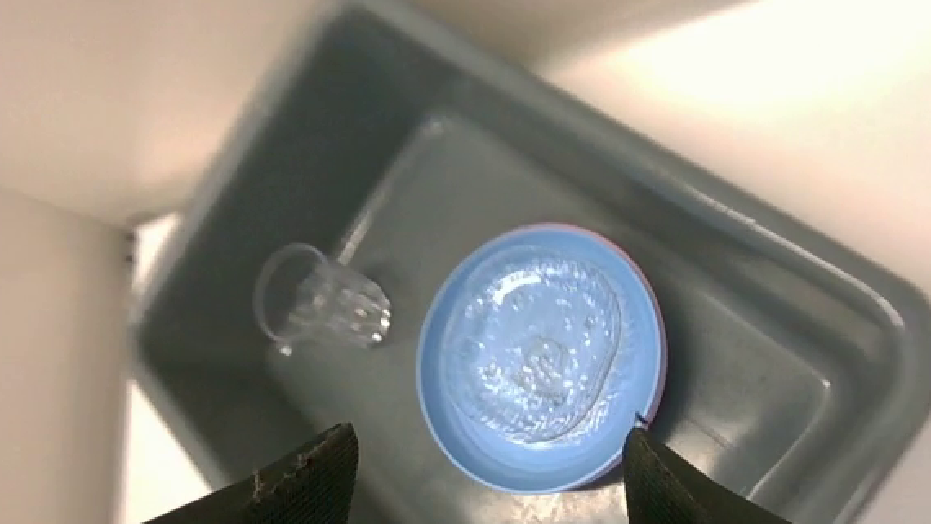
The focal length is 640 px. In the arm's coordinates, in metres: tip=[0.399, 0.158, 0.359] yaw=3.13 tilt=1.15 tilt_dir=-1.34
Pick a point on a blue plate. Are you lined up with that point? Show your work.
Blue plate: pixel (543, 353)
Where the gripper would land if it went straight down: (738, 478)
Gap right in the image ≈ -0.132 m
Gap up in the image ≈ 0.094 m
Image right, in the arm's axes = (cos(yaw), sin(yaw)) = (cos(3.13), sin(3.13)) = (-1.000, 0.012)
Image up, in the arm's axes = (-sin(yaw), cos(yaw)) = (-0.012, -1.000)
Move = gap right * image right + gap up * image up = -0.132 * (-1.000, 0.012) + 0.094 * (-0.012, -1.000) = (0.131, -0.096) m
Target = tip + move = (0.399, 0.158) + (0.131, -0.096) = (0.530, 0.062) m
Distance to move = sqrt(0.131^2 + (-0.096)^2) = 0.162 m
Lined up (within 0.02 m)? 0.162 >= 0.02, so no
